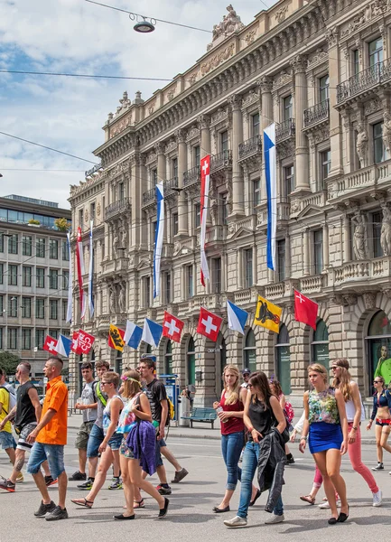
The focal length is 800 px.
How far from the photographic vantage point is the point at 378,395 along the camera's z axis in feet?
51.8

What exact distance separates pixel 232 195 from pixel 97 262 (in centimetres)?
2181

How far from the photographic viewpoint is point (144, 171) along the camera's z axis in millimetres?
53812

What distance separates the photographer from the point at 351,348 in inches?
1300

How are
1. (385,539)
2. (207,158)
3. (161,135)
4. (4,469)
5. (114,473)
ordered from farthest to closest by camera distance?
(161,135) > (207,158) > (4,469) > (114,473) > (385,539)

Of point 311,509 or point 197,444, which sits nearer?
point 311,509

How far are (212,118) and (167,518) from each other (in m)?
37.3

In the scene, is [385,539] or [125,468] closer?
[385,539]

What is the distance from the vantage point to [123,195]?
56219 millimetres

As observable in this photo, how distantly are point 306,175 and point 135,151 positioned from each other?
19492 millimetres

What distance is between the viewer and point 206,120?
45938 mm

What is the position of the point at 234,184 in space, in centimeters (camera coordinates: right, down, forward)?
(205, -456, 4234)

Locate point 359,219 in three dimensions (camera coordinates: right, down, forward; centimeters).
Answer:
(677, -214, 3300)

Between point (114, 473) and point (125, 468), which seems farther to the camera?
point (114, 473)

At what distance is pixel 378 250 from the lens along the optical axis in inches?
1289

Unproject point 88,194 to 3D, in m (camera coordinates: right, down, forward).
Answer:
(-8.66, -6.15, 64.62)

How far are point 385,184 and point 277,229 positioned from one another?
26.6 ft

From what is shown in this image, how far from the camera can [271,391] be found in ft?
32.4

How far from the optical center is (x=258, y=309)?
112 ft

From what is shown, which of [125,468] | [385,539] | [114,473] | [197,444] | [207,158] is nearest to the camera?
[385,539]

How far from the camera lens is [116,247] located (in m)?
55.2

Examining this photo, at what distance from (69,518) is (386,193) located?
23.9 m

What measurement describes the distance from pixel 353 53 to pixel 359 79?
1.70m
